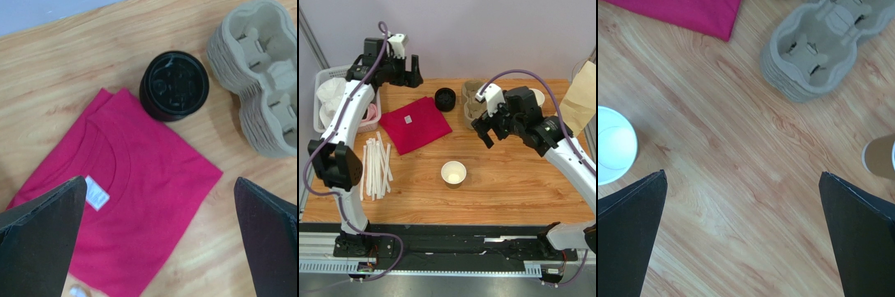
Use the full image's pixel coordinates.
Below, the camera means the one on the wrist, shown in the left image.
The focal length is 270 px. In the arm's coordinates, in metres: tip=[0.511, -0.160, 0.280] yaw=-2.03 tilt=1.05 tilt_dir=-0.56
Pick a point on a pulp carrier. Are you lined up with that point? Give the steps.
Pulp carrier: at (271, 80)
Where the gripper would land if lowered vertically: (131, 191)
Gap right in the picture: about 0.175 m
Gap up in the picture: about 0.147 m
Picture right, in the arm's axes = (cos(yaw), sin(yaw)) = (cos(-2.03), sin(-2.03)) = (-0.443, -0.896)
Picture up, in the arm's axes = (-sin(yaw), cos(yaw)) = (0.896, -0.443)
Move = gap right * picture right + gap up * picture up = 0.175 * (-0.443, -0.896) + 0.147 * (0.896, -0.443) = (0.054, -0.222) m
Goal = tip + move = (0.511, -0.160) + (0.054, -0.222) = (0.565, -0.382) m
Length of the move = sqrt(0.054^2 + (-0.222)^2) = 0.228 m
Lined up (within 0.02 m)? 0.228 >= 0.02, so no
